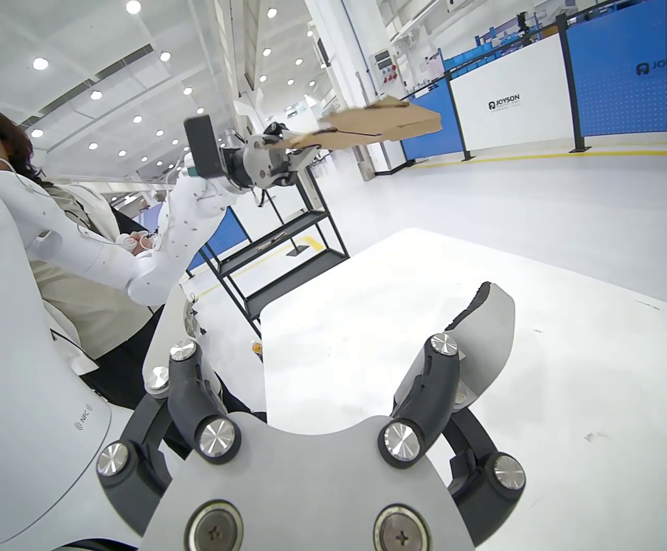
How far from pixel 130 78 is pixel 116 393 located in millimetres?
4811

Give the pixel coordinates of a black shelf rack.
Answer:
(292,246)

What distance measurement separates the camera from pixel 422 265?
626 mm

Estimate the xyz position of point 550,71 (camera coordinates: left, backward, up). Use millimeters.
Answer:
(-2153, -2026, 1905)

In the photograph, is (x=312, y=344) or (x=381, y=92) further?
(x=381, y=92)

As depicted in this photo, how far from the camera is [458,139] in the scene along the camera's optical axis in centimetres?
335.0

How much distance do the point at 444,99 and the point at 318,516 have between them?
14.195ft

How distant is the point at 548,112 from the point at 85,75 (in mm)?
5461

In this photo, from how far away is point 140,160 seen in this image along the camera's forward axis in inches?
195.22

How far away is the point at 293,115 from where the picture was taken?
16.597ft

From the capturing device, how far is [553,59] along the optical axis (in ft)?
6.39

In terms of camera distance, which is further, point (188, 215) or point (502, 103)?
point (502, 103)

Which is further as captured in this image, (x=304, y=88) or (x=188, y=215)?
(x=304, y=88)

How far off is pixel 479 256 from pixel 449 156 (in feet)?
13.43

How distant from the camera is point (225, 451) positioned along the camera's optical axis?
55 mm

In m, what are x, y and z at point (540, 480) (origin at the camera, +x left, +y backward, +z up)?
(-0.218, -0.224, -0.200)

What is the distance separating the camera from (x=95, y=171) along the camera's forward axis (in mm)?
4507

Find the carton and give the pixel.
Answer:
(380,122)

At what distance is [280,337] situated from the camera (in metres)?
0.64
